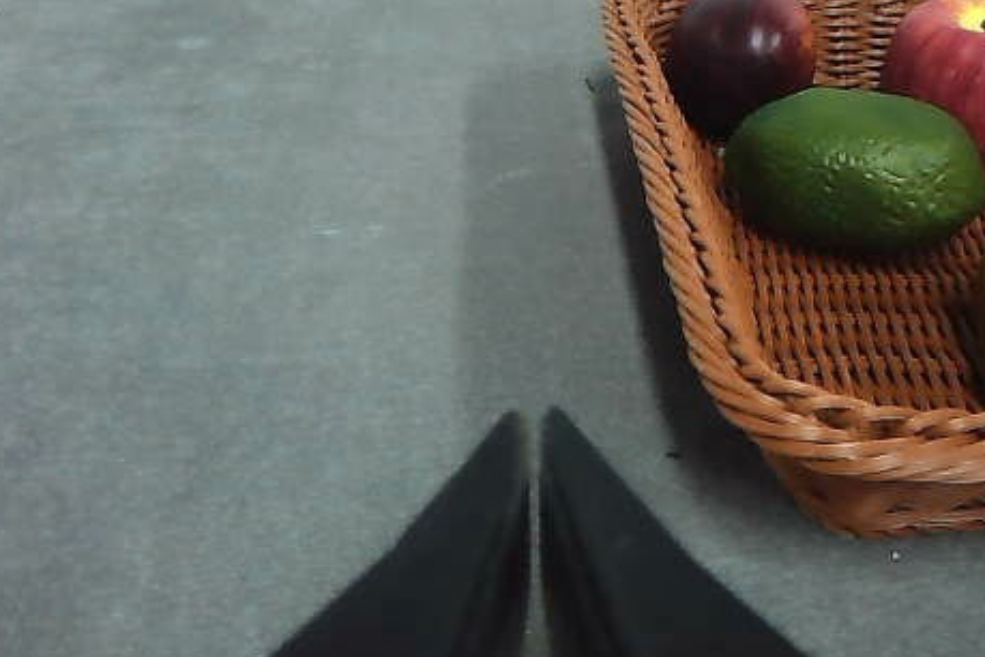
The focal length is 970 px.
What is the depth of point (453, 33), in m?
0.529
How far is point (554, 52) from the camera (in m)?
0.507
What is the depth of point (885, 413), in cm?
20.5
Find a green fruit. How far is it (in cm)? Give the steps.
Pixel: (855, 170)
Opposite edges: (849, 248), (863, 90)
Size in pixels = √((863 − 849)² + (248 − 90)²) = 159 px
Real size ≈ 5.4 cm
Depth = focal length × real size ÷ size in pixels = 970 × 5.4 ÷ 159 = 32.9 cm
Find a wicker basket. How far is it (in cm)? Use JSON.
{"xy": [831, 355], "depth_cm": 29.7}
